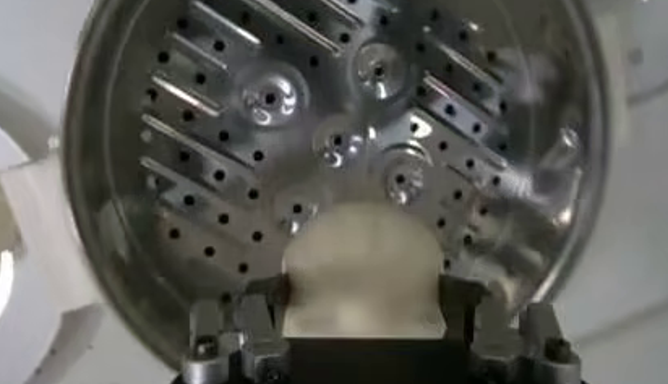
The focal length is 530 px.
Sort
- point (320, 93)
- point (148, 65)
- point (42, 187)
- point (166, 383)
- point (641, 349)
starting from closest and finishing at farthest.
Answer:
point (42, 187) → point (148, 65) → point (320, 93) → point (166, 383) → point (641, 349)

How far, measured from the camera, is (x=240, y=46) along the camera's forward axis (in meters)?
0.312

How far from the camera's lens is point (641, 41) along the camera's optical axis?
52.5cm

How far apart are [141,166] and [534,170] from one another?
9.59 inches

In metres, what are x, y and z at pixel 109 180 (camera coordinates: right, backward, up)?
(-0.121, -0.287, 0.006)

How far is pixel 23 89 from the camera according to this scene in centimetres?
42.3

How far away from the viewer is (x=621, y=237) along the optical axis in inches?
22.83

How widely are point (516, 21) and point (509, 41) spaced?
1.4cm

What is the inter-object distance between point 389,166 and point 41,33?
11.81 inches

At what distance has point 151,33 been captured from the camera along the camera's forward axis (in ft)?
0.956

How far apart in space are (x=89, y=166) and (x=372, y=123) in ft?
0.545

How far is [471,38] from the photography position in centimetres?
33.5

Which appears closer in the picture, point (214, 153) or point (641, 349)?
point (214, 153)

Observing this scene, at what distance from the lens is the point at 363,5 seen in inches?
12.68

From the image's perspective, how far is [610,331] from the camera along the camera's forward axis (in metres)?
0.603

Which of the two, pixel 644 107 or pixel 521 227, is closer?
pixel 521 227

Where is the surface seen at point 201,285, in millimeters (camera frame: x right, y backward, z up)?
(-82, -332, -58)

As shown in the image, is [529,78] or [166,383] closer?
[529,78]

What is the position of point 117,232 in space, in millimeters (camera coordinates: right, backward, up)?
(-116, -287, -21)

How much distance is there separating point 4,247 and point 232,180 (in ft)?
0.795

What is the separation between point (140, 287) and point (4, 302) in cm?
24.7

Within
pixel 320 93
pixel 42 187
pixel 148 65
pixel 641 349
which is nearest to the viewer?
pixel 42 187

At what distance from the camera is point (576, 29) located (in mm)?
286
